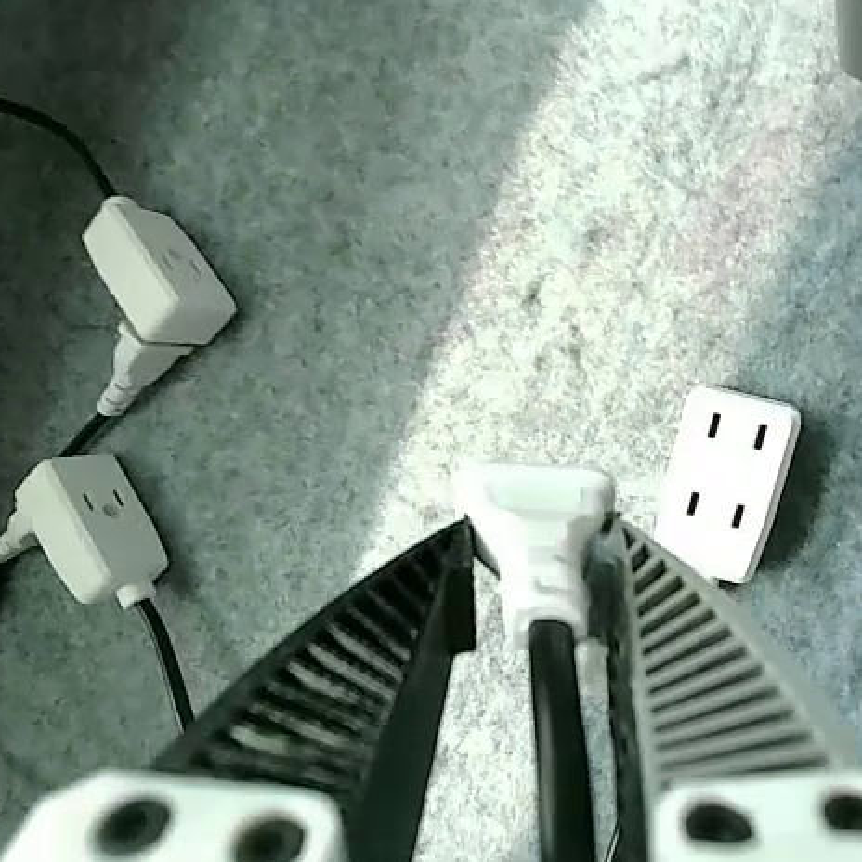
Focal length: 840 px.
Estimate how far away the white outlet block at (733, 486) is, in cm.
21.5
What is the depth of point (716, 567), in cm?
22.1
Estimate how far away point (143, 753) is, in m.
0.295
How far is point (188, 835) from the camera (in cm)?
7.1
